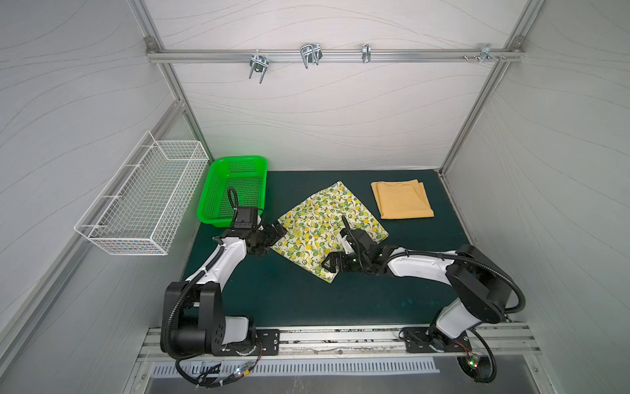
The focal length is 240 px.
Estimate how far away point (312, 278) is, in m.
0.890
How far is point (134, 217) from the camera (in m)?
0.675
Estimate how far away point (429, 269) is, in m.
0.541
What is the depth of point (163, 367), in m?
0.711
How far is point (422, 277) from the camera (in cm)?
57.6
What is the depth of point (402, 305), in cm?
83.2
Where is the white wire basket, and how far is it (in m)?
(137, 211), 0.690 m
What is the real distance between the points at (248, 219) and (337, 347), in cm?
48.2
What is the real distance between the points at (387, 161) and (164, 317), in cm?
109.6
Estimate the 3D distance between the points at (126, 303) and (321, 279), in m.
0.590
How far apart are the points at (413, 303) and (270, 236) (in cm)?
54.5
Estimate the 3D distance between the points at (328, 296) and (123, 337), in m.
0.613
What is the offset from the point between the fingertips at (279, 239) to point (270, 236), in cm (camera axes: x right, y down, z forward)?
-1.0, -3.0, -10.0
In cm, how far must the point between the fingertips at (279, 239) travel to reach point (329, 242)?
20.1
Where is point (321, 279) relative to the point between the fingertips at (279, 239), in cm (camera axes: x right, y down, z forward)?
15.8, 14.3, -1.9
